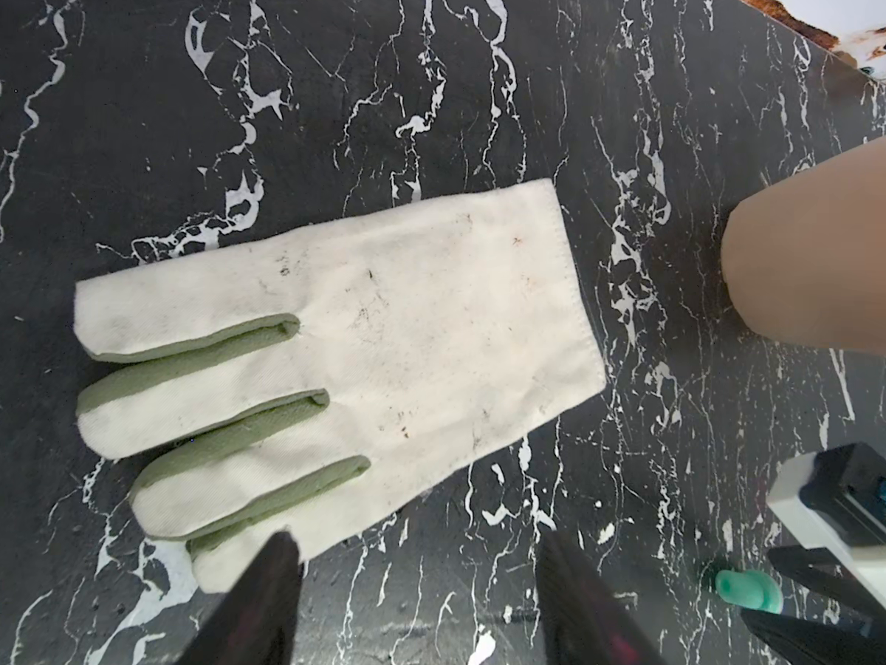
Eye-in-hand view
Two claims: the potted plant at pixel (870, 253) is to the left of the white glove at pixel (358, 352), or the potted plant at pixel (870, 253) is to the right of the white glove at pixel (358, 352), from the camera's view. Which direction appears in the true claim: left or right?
Right.
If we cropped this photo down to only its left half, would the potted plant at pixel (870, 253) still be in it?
No.
